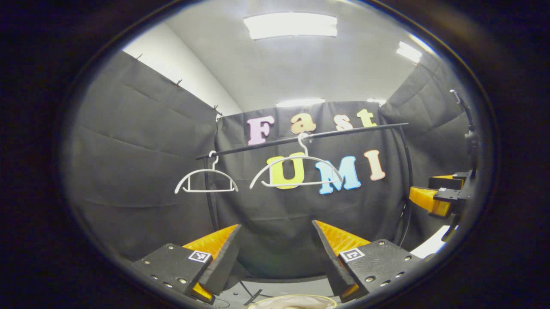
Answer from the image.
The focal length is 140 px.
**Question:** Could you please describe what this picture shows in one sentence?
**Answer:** A fisheye view shows two pale hangers on a dark rail in front of black fabric decorated with colourful letters, with orange-and-black gripper fingers at the lower edge.

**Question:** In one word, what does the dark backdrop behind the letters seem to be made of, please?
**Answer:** Fabric

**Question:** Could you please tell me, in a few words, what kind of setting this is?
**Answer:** An indoor area enclosed by black curtains

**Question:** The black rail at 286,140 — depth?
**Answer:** 0.528 m

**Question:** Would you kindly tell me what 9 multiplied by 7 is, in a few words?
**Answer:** It is sixty-three

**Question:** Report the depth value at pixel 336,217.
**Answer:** 0.912 m

